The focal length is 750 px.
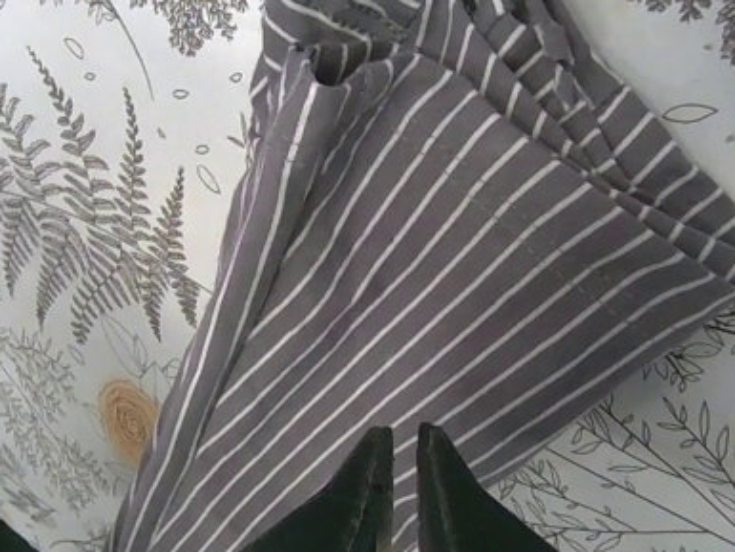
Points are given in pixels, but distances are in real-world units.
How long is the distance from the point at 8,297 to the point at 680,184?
0.824 ft

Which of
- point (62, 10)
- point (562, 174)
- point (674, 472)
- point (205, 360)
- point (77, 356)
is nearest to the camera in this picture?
point (562, 174)

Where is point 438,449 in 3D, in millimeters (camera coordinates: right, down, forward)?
(12, 30, 126)

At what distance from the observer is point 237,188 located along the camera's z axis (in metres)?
0.205

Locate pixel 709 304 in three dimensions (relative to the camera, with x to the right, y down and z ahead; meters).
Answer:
(0.063, 0.005, 0.136)

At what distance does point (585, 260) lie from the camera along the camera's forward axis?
0.465 feet

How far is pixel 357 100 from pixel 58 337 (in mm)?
187

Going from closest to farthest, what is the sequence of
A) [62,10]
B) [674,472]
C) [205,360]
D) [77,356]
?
[674,472]
[205,360]
[62,10]
[77,356]

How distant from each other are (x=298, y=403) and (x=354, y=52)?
0.309 feet

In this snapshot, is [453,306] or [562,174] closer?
[562,174]

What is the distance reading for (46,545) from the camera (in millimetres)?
342

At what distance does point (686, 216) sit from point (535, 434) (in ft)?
0.195

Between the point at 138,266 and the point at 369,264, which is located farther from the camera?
the point at 138,266

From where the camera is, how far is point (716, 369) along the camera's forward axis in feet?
0.481

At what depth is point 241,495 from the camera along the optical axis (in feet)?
0.741

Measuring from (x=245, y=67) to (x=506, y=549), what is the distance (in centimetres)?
14.7

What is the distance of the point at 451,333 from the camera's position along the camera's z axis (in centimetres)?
16.3

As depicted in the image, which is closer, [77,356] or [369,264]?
[369,264]

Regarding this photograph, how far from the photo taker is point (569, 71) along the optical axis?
0.454 feet

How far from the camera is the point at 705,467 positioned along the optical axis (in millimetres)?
153

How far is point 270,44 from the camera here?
15.7 cm

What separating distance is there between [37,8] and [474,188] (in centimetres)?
16.0

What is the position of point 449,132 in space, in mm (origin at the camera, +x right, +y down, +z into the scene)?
(16, -27, 144)
